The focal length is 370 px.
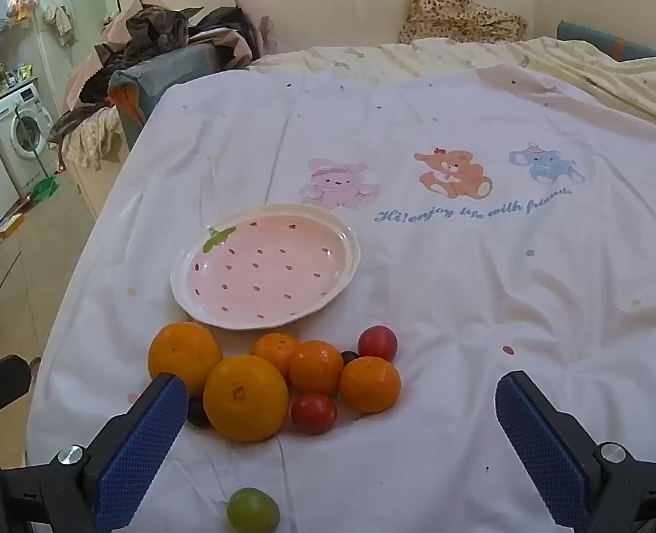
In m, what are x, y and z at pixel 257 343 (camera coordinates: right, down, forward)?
(-0.057, 0.061, 0.292)

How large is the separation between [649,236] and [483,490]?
1.179 feet

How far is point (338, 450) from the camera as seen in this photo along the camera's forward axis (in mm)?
222

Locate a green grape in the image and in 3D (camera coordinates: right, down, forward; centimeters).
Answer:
(253, 512), at (-4.4, 14.0, 17.7)

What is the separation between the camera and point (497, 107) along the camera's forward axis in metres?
0.685

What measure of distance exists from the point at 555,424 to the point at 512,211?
400 mm

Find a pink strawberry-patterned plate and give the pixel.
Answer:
(267, 266)

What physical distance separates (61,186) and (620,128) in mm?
2916

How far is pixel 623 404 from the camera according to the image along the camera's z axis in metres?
0.196

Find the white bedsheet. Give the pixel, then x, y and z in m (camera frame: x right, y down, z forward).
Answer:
(479, 291), at (0.142, 0.023, 0.331)

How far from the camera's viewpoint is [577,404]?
0.701 feet

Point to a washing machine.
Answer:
(22, 133)

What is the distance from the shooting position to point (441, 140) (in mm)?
583

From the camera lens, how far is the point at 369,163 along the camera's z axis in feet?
1.802

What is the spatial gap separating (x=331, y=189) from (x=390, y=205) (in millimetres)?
95

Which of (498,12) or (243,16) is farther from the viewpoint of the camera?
(498,12)

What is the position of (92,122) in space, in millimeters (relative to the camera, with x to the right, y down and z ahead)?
(-615, -374, 779)

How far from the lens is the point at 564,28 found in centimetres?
112.3

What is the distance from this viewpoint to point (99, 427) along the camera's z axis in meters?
0.238

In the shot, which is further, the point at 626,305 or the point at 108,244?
the point at 108,244

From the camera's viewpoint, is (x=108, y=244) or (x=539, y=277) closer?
(x=539, y=277)
